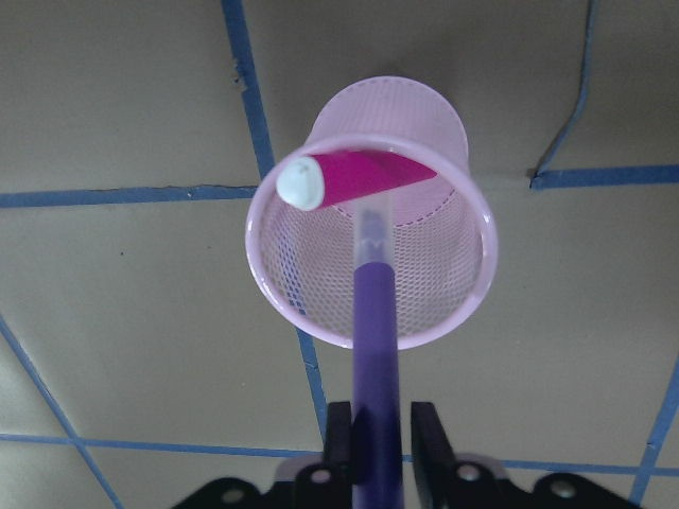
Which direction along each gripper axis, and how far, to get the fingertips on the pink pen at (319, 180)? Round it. 1 in left, 3 in up and 0 in forward
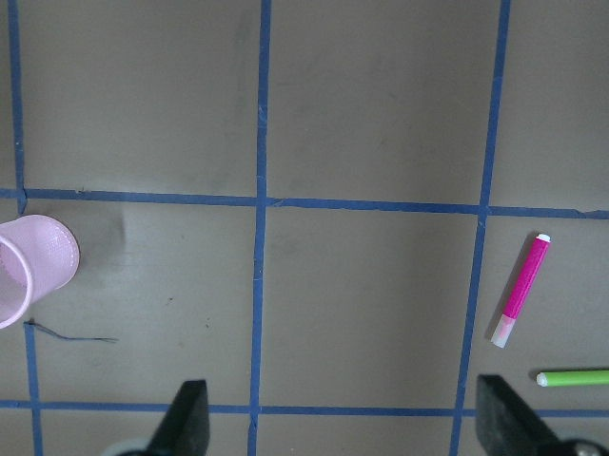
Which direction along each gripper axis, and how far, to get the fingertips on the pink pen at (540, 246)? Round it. 8 in right, 1 in up and 11 in forward
